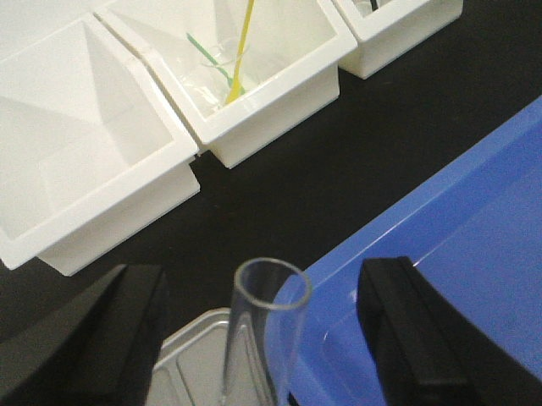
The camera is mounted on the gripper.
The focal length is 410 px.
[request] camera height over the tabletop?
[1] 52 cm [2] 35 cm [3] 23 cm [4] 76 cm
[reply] [3]
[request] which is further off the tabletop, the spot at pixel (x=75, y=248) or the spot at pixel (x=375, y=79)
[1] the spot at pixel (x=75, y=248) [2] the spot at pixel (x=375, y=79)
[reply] [1]
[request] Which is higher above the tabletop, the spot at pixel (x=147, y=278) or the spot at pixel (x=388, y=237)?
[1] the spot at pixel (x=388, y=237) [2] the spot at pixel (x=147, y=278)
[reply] [2]
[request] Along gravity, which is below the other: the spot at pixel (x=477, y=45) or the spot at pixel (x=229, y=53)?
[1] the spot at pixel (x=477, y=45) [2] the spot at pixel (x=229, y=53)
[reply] [1]
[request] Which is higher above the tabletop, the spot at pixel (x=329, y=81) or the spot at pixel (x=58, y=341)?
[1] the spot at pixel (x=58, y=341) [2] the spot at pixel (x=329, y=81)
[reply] [1]
